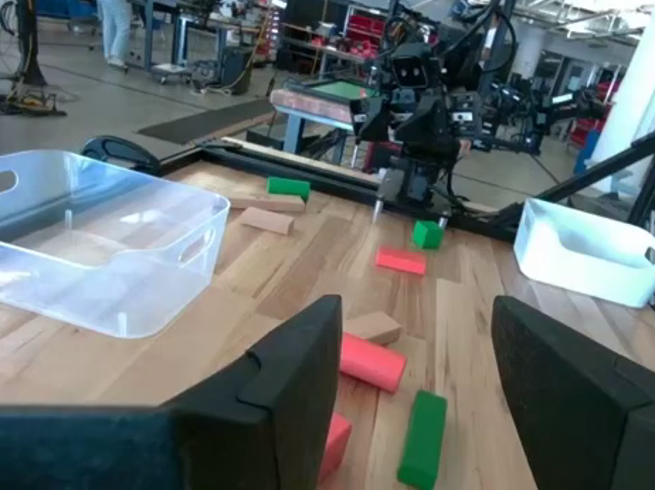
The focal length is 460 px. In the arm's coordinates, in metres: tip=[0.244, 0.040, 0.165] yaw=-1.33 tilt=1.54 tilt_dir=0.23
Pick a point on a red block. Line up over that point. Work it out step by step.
Red block: at (372, 363)
Going straight down, the gripper lands: below the picture
Error right in the picture: about 0.017 m
Error up in the picture: about 0.199 m
Picture right, in the arm's axes = (cos(yaw), sin(yaw)) = (cos(-1.33), sin(-1.33)) = (0.238, -0.971)
Picture up, in the arm's axes = (-sin(yaw), cos(yaw)) = (0.971, 0.238)
Move = error right * picture right + error up * picture up = 0.017 * (0.238, -0.971) + 0.199 * (0.971, 0.238) = (0.197, 0.031) m
Target = tip + move = (0.244, 0.040) + (0.197, 0.031) = (0.441, 0.071) m
Length of the move = sqrt(0.197^2 + 0.031^2) = 0.199 m
Lined up to begin with (within 0.02 m)? 0.199 >= 0.02, so no
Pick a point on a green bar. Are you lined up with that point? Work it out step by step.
Green bar: at (418, 466)
Going straight down, the gripper lands: below the picture
Error right in the picture: about 0.051 m
Error up in the picture: about 0.116 m
Picture right, in the arm's axes = (cos(yaw), sin(yaw)) = (cos(-1.33), sin(-1.33)) = (0.238, -0.971)
Picture up, in the arm's axes = (-sin(yaw), cos(yaw)) = (0.971, 0.238)
Move = error right * picture right + error up * picture up = 0.051 * (0.238, -0.971) + 0.116 * (0.971, 0.238) = (0.125, -0.022) m
Target = tip + move = (0.244, 0.040) + (0.125, -0.022) = (0.369, 0.018) m
Length of the move = sqrt(0.125^2 + (-0.022)^2) = 0.127 m
Lined up (within 0.02 m)? 0.127 >= 0.02, so no
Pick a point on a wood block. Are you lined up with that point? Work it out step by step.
Wood block: at (374, 327)
Going straight down, the gripper lands: below the picture
Error right in the picture: about 0.020 m
Error up in the picture: about 0.258 m
Picture right, in the arm's axes = (cos(yaw), sin(yaw)) = (cos(-1.33), sin(-1.33)) = (0.238, -0.971)
Picture up, in the arm's axes = (-sin(yaw), cos(yaw)) = (0.971, 0.238)
Move = error right * picture right + error up * picture up = 0.020 * (0.238, -0.971) + 0.258 * (0.971, 0.238) = (0.255, 0.042) m
Target = tip + move = (0.244, 0.040) + (0.255, 0.042) = (0.499, 0.082) m
Length of the move = sqrt(0.255^2 + 0.042^2) = 0.258 m
Lined up (within 0.02 m)? 0.258 >= 0.02, so no
